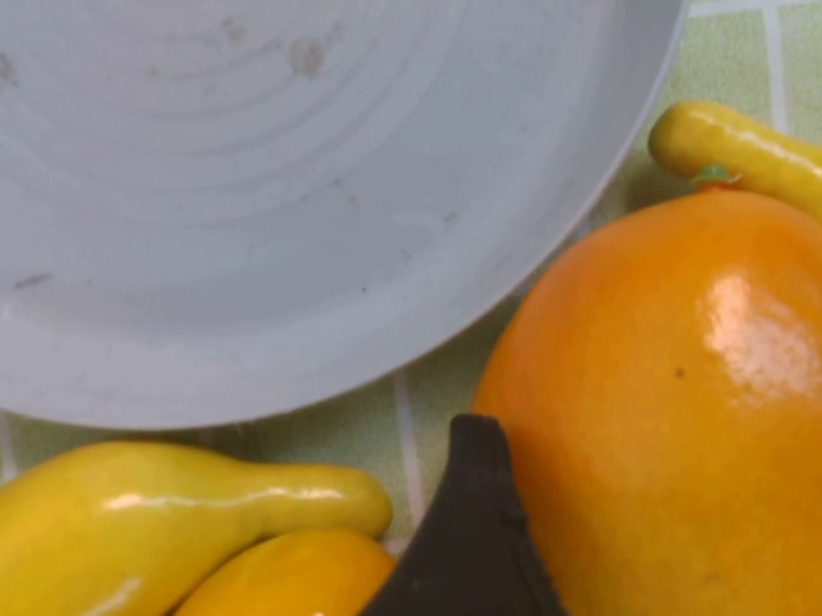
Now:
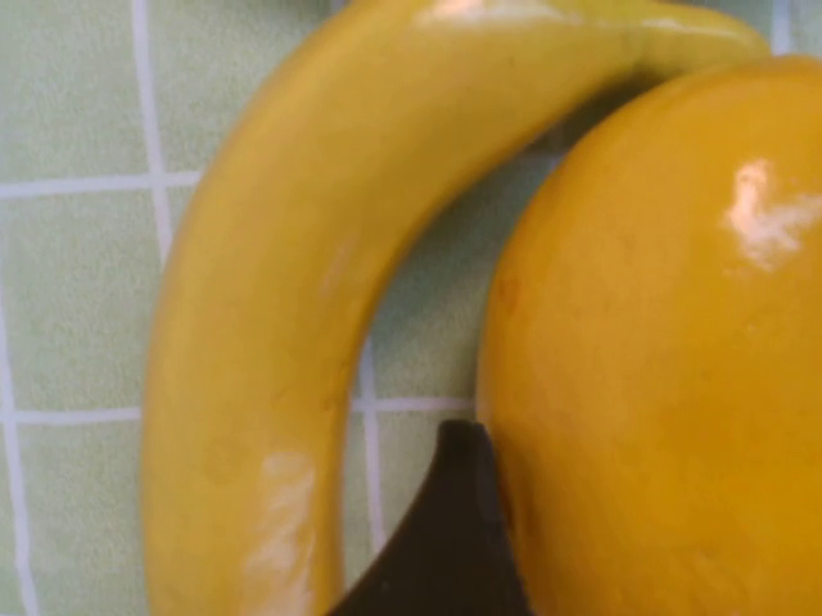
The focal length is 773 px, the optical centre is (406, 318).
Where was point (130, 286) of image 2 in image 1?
out of view
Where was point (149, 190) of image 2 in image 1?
out of view
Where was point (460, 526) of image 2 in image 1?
on the gripper
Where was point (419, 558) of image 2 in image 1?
on the gripper
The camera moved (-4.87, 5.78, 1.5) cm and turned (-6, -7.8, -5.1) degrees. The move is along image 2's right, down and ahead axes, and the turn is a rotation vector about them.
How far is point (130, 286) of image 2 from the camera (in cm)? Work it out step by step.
Same point in image 1: out of view, so can't triangulate
Depth by eye: about 16.6 cm
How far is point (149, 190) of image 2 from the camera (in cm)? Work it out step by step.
Same point in image 1: out of view, so can't triangulate
Depth by eye: about 16.0 cm
